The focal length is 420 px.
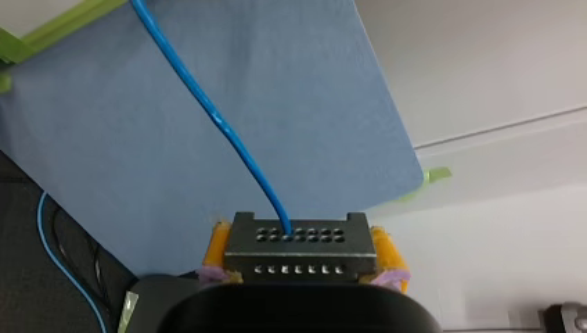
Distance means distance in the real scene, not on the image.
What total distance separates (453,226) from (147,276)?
66.3 cm

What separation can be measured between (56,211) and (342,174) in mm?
558

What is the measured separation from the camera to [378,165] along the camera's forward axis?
2.400 feet

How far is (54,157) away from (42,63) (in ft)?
0.59

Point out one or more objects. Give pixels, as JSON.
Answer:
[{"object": "single blue cable", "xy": [208, 104]}]

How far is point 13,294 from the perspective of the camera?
71.3cm

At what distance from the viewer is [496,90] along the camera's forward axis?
0.69 m

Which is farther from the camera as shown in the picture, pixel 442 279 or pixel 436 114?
pixel 442 279

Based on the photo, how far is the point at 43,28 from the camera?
54.3 cm

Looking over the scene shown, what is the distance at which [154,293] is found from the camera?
888mm

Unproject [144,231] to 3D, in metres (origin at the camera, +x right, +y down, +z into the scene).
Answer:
(-0.305, 0.107, 0.846)

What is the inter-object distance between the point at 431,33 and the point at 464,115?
0.16 m

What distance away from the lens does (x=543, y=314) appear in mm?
703

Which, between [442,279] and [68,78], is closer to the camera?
[68,78]

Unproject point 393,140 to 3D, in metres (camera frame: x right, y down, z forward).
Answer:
(0.166, -0.063, 0.703)

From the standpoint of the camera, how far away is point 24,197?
76.3 cm

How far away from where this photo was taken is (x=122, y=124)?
703mm

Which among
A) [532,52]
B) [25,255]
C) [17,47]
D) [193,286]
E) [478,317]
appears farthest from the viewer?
[193,286]
